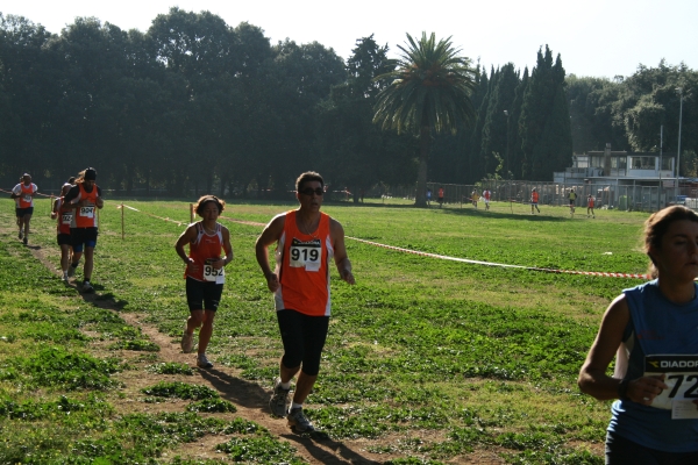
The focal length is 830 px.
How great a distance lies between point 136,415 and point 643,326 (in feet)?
14.5

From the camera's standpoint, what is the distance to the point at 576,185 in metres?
70.3

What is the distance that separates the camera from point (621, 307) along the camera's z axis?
3.51 m

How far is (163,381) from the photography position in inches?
308

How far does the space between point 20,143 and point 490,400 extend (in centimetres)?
7624

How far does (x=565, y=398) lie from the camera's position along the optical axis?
24.9 ft

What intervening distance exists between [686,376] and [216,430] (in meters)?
3.92

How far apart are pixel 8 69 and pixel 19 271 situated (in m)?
70.2

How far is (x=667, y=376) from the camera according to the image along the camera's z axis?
3416mm

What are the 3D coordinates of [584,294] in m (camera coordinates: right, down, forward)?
(4.24, 1.12, 15.03)

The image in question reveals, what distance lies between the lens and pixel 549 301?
1410cm

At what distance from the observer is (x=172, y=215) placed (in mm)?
39750

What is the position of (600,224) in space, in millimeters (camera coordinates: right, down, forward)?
(12885, -387, 42688)

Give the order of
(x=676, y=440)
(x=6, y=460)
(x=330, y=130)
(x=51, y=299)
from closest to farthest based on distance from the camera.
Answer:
(x=676, y=440), (x=6, y=460), (x=51, y=299), (x=330, y=130)

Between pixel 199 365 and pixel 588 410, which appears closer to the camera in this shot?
pixel 588 410

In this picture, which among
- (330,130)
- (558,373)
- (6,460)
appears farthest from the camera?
(330,130)

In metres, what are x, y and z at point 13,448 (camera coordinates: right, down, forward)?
(-2.20, 1.42, 5.48)

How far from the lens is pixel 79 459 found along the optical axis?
5.35 m

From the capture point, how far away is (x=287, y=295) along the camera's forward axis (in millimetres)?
6441

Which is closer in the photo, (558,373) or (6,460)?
(6,460)

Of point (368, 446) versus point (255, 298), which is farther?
point (255, 298)

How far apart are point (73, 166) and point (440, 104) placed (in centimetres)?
3747

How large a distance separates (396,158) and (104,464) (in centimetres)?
7226
